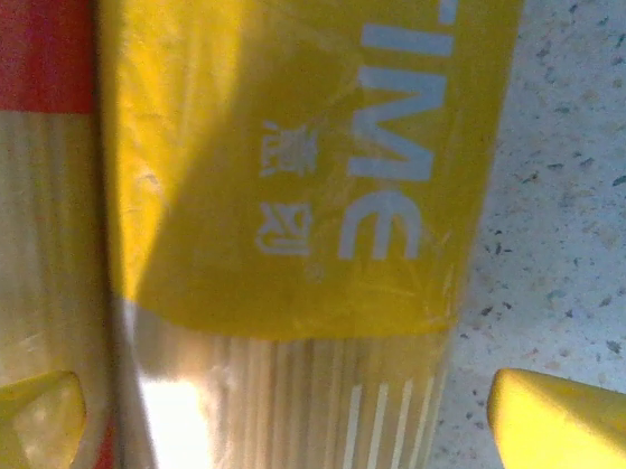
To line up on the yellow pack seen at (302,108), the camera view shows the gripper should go up.
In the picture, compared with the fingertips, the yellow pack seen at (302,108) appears higher.
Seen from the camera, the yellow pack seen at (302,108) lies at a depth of 2.7 in.
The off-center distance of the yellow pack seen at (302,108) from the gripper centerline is 0.1 in to the right.
